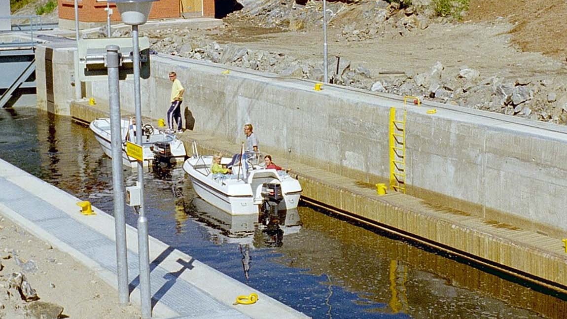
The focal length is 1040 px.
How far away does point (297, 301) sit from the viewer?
17.3m

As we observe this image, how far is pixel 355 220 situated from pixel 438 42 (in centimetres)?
1468

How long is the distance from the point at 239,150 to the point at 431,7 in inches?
541

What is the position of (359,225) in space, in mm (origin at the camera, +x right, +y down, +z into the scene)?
(1626, 1400, 22374)

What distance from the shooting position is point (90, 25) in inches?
1848

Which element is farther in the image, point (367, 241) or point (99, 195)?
point (99, 195)

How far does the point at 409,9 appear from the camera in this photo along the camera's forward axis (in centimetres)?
3978

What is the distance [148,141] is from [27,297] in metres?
15.2

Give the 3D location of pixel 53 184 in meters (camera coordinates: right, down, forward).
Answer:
(-5.89, 0.63, 26.66)

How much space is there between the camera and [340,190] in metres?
23.0

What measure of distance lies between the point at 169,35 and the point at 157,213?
20425mm

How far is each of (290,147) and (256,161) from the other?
3.03m

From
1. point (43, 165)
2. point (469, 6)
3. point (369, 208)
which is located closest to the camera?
point (369, 208)

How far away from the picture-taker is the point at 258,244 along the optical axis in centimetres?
2104

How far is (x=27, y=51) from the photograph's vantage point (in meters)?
40.2

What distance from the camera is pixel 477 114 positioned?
22002mm

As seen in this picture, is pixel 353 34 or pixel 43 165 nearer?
pixel 43 165

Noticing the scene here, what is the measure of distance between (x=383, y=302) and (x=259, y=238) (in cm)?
455

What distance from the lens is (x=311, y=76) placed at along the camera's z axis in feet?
101

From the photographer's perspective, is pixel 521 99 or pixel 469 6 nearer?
pixel 521 99

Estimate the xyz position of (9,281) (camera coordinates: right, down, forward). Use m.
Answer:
(-3.49, 1.55, 13.23)

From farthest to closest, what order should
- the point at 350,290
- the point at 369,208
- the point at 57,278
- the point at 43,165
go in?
the point at 43,165 → the point at 369,208 → the point at 350,290 → the point at 57,278

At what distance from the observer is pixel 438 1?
39458mm
